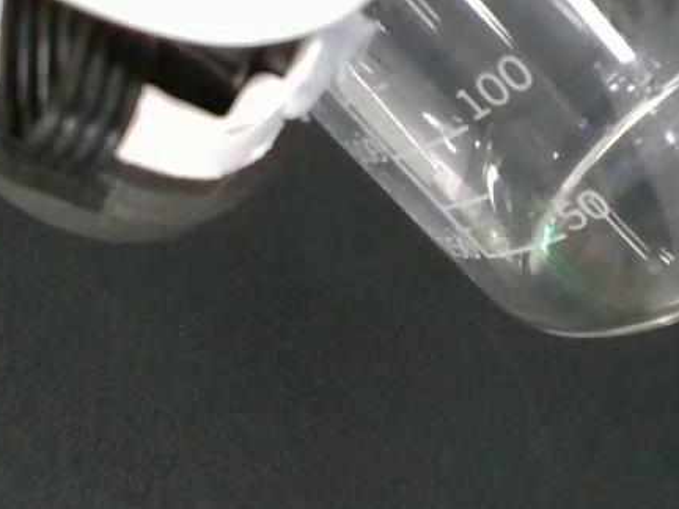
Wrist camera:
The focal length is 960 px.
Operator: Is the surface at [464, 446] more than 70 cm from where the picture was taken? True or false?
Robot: false
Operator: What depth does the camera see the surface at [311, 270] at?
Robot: around 26 cm
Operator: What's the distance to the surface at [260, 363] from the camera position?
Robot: around 26 cm
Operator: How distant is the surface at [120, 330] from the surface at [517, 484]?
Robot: around 12 cm
